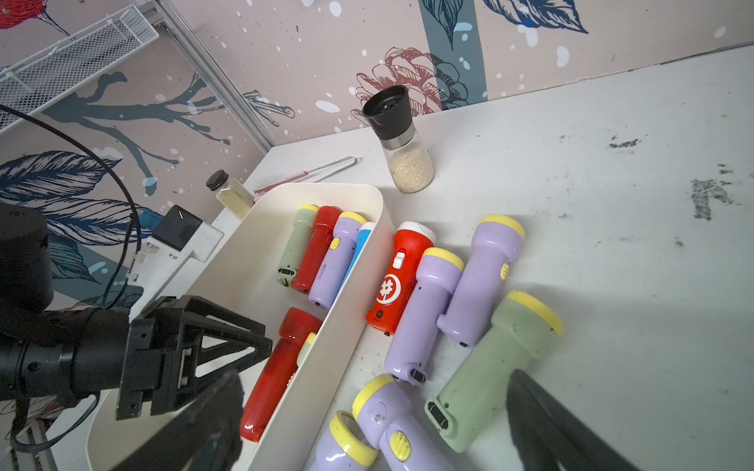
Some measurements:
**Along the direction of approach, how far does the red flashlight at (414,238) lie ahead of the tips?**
7.9 inches.

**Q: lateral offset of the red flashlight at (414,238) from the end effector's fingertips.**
1.7 inches to the right.

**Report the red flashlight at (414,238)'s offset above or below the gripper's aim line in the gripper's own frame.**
2.0 inches down.

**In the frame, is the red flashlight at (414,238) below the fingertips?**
No.

